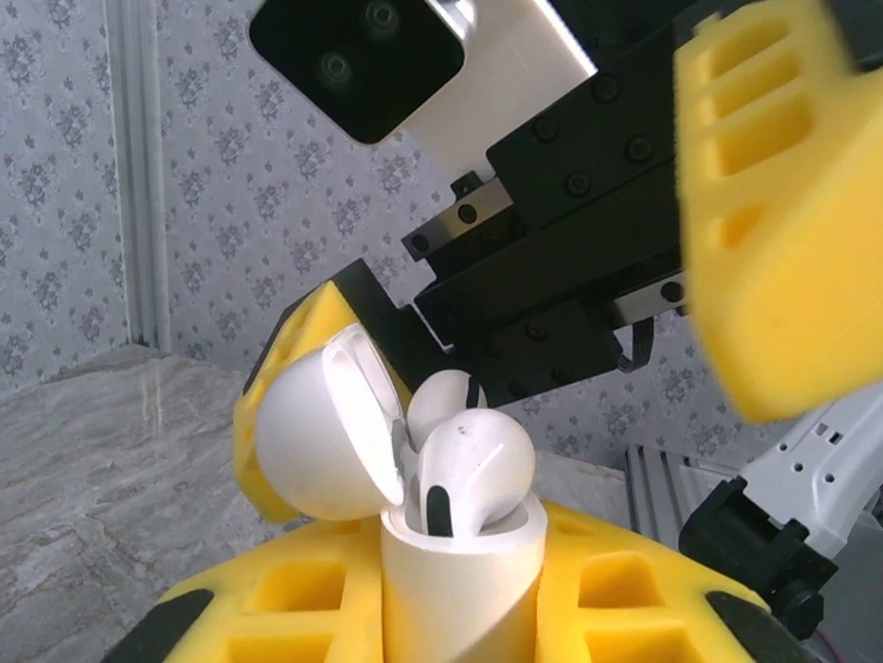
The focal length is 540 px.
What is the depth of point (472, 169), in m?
0.155
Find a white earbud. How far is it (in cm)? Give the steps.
Location: (476, 463)
Edge pixels: (475, 409), (475, 535)
Span in the image = 535 - 409 = 126 px
Actual span ≈ 1.6 cm
Depth = focal length * actual span / span in the image = 540 * 1.6 / 126 = 6.9 cm
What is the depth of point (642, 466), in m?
0.682
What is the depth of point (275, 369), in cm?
13.7
